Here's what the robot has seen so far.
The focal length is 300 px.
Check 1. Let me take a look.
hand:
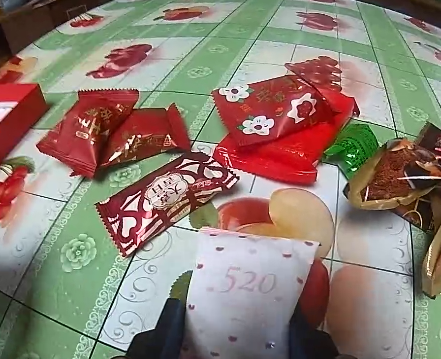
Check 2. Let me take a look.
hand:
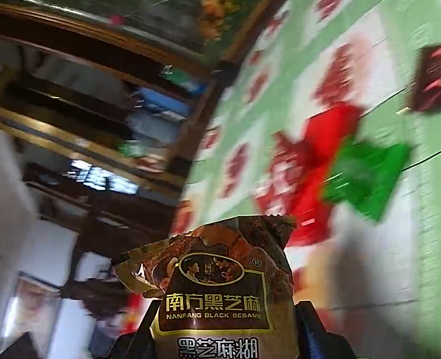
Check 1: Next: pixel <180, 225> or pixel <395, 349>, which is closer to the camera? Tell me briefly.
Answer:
Pretty sure it's pixel <395, 349>.
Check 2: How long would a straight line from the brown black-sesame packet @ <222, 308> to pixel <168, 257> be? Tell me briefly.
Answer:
roughly 39 mm
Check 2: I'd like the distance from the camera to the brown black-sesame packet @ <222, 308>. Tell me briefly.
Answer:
The depth is 94 mm.
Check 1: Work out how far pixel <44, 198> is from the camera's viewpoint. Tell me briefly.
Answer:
I'd estimate 175 mm.
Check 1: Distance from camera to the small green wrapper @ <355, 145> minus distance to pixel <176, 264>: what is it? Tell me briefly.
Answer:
Something like 25 mm.
